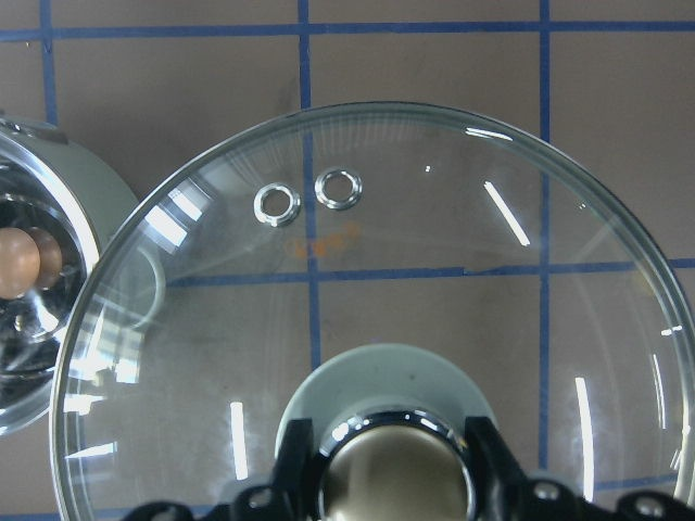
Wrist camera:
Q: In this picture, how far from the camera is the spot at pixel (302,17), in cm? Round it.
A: about 48 centimetres
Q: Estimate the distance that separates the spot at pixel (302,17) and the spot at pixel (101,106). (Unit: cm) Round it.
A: about 21 centimetres
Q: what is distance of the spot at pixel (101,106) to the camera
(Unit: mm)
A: about 475 millimetres
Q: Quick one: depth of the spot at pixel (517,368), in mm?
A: about 518 millimetres
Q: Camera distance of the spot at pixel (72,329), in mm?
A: about 194 millimetres
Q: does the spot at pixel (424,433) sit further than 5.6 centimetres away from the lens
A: yes
